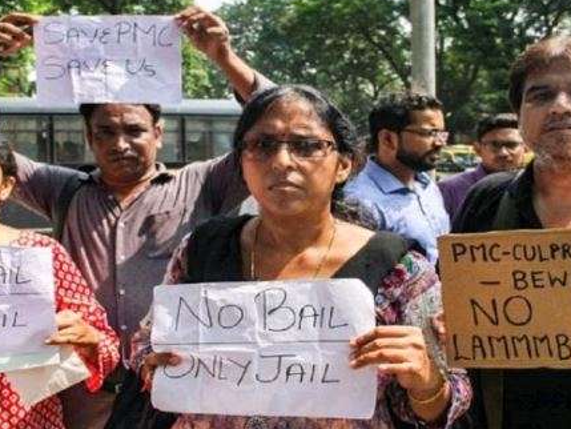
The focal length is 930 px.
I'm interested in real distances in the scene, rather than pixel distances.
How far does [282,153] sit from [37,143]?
14283 millimetres

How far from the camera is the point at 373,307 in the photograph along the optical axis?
1822 mm

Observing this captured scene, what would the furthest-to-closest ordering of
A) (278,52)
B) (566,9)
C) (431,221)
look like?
1. (278,52)
2. (566,9)
3. (431,221)

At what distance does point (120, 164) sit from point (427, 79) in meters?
3.91

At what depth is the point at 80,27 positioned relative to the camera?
3.10 metres

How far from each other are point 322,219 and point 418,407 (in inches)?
18.1

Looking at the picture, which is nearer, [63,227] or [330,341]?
[330,341]

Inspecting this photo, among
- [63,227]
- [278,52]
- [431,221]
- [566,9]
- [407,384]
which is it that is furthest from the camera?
[278,52]

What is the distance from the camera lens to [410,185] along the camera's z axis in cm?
425

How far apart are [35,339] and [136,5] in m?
31.3

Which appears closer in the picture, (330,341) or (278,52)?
(330,341)

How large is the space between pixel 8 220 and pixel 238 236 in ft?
44.1

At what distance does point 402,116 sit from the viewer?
14.3 feet

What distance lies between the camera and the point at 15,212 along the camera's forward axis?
14.9 m

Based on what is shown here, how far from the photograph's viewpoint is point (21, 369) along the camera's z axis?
2.21 m

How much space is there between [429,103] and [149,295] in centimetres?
208

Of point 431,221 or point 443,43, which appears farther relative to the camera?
point 443,43

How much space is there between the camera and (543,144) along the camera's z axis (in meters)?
2.15

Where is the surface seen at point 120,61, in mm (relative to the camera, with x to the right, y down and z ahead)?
(-553, -511, 3094)

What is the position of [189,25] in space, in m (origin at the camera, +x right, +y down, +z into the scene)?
(-0.31, -0.62, 3.02)

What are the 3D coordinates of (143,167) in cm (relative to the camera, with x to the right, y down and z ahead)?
(-46, -15, 299)

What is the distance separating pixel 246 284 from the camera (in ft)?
6.20

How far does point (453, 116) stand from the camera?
3613cm
